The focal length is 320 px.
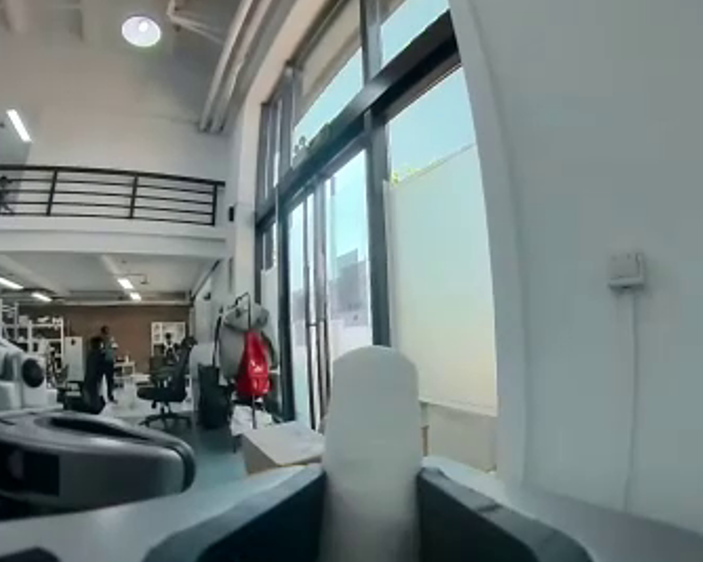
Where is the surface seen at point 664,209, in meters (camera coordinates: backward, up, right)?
(-0.533, 0.187, 0.707)

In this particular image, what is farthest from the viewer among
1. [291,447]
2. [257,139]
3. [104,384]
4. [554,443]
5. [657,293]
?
[257,139]

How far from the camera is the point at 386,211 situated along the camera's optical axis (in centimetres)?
199.0

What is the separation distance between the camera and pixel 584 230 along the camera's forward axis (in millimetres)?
705

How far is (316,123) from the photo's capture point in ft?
10.641

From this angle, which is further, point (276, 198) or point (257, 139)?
point (257, 139)

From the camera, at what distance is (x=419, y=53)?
1.607 metres

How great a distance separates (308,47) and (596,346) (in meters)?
4.553

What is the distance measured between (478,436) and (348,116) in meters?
2.267

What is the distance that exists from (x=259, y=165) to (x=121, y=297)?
3544 mm

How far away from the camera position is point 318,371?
2.604 m

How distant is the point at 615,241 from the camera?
63.3cm

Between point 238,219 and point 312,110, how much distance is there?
1753mm

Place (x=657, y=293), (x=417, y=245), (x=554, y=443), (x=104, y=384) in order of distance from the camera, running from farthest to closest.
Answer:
(x=104, y=384)
(x=417, y=245)
(x=554, y=443)
(x=657, y=293)

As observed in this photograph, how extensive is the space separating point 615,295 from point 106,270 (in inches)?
250.95

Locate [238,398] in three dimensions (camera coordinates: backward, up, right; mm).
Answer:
(-2901, -1137, -1122)

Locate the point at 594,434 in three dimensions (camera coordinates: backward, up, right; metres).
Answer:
(-0.614, -0.379, 0.617)

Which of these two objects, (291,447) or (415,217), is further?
(415,217)

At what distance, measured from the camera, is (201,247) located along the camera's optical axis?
4.947 metres

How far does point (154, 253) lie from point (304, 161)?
10.570 feet

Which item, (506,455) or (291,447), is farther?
(291,447)

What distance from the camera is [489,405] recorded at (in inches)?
51.31

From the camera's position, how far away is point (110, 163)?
4216 mm
